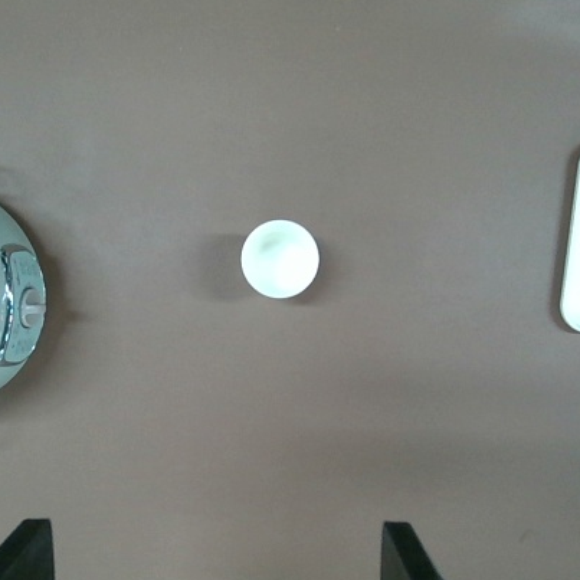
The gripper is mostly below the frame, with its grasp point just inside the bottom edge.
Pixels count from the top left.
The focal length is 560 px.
> Looking through the wrist camera, do I go up or down to face the cup head-on?
Camera frame says up.
> Does the cup sit on the left-hand side of the gripper in this picture?
No.
> Measured only along the gripper's pointing direction, how far away from the fingertips is the cup?
About 16.3 inches, forward only.
